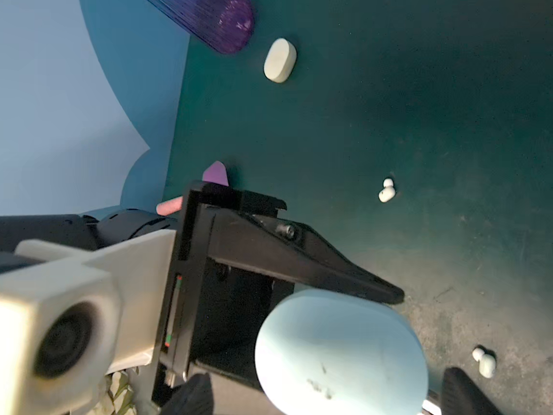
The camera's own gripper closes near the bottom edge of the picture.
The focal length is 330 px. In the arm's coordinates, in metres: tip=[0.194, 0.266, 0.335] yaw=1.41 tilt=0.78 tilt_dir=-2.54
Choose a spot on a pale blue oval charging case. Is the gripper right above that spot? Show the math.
Pale blue oval charging case: at (342, 367)
Going straight down, the gripper lands at: (353, 377)
Error right in the image: about -0.003 m
Error up in the image: about 0.002 m
Image right, in the arm's axes = (cos(yaw), sin(yaw)) = (cos(1.41), sin(1.41)) = (0.160, 0.987)
Image up, in the arm's axes = (-sin(yaw), cos(yaw)) = (-0.987, 0.160)
Move = error right * image right + error up * image up = -0.003 * (0.160, 0.987) + 0.002 * (-0.987, 0.160) = (-0.002, -0.003) m
Target = tip + move = (0.194, 0.266) + (-0.002, -0.003) = (0.192, 0.263) m
Distance to move = sqrt((-0.002)^2 + (-0.003)^2) = 0.004 m
Lined up (within 0.02 m)? 0.004 < 0.02, so yes
